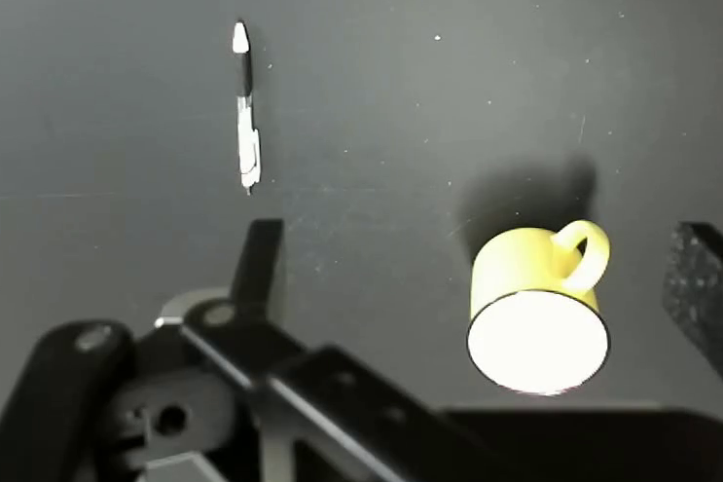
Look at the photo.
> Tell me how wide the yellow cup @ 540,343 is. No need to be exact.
Best guess: 0.08 meters.
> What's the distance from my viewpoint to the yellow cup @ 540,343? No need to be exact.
0.49 meters, roughly.
